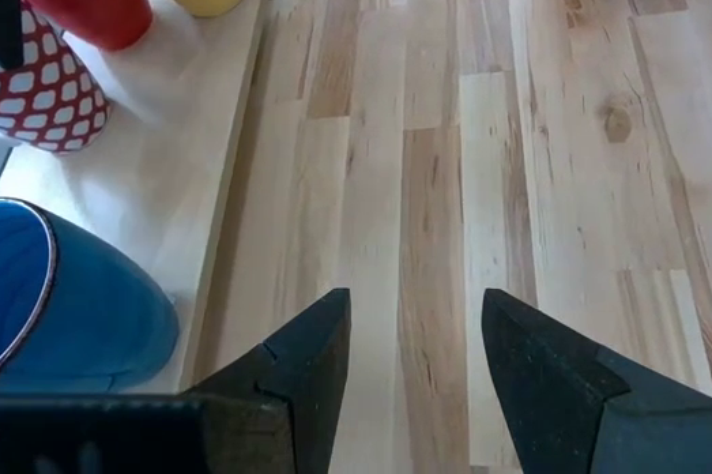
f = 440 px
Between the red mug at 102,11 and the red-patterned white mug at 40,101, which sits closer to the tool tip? red-patterned white mug
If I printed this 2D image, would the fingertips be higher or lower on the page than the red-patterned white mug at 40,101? Lower.
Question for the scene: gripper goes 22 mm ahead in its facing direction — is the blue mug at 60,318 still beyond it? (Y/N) Y.
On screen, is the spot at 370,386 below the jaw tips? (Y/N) Y.
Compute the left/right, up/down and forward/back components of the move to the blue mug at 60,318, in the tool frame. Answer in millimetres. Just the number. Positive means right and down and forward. -138, 35, 54
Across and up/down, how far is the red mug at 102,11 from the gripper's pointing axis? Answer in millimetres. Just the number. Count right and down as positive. -229, -101
